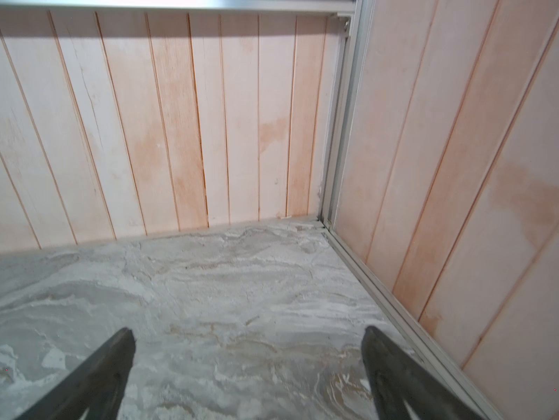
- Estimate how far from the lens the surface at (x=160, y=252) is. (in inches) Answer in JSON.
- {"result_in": 16.4}
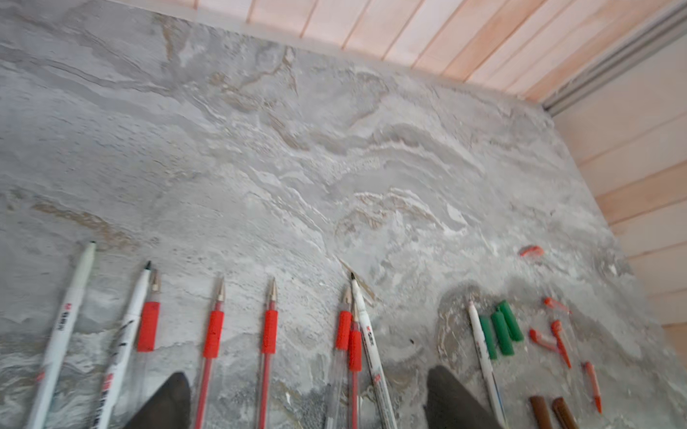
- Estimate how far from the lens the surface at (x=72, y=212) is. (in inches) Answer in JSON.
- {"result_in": 8.3}
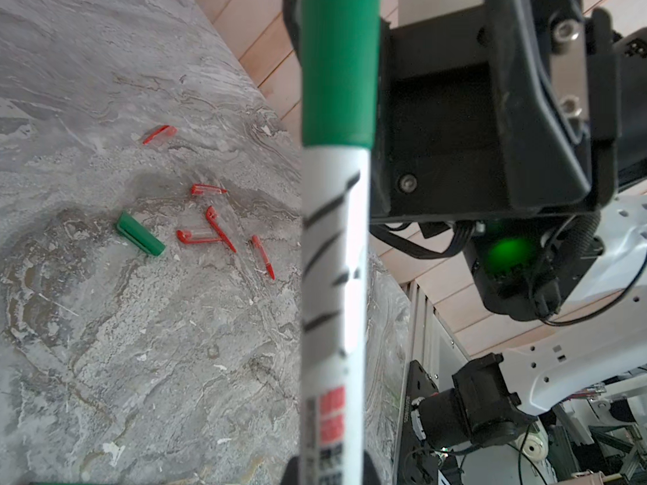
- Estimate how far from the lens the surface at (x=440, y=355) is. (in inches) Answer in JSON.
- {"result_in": 27.4}
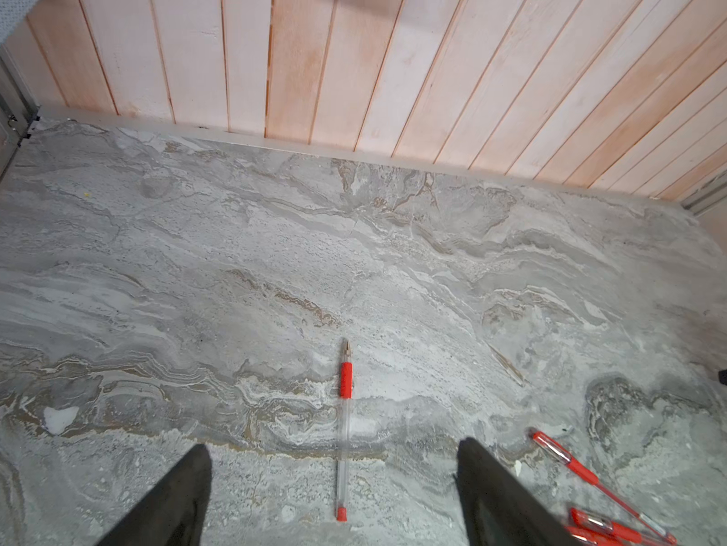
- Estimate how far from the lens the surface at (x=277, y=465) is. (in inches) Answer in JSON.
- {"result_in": 9.1}
